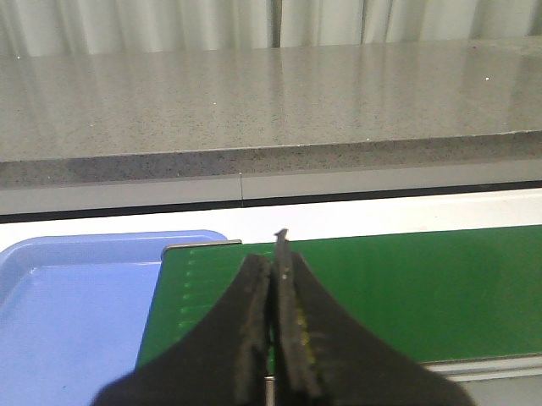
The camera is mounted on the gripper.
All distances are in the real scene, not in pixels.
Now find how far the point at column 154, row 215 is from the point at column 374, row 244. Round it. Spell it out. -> thirty-two centimetres
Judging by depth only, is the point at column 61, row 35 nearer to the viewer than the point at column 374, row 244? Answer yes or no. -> no
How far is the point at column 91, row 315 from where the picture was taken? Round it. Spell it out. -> forty-three centimetres
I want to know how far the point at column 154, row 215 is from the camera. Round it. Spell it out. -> fifty-nine centimetres
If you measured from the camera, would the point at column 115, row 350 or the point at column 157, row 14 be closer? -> the point at column 115, row 350
